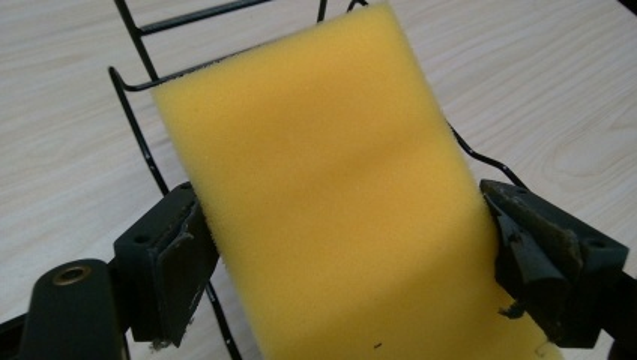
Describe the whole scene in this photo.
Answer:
A yellow sponge sits between the two black jaws of a gripper. Behind it is a black wire frame, resting on a pale surface with a wood-grain look.
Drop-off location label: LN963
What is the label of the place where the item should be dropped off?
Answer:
The item should be dropped off at LN963.
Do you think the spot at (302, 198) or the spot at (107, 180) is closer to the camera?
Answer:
the spot at (302, 198)
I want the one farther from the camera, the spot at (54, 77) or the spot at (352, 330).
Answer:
the spot at (54, 77)
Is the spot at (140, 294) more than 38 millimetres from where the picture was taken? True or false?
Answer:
true
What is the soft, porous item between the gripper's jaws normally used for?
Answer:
Cleaning and wiping surfaces
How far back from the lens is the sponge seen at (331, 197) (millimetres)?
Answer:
~78 millimetres
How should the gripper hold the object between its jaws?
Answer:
Grip it gently by its opposite sides, since it is soft and squashes easily.
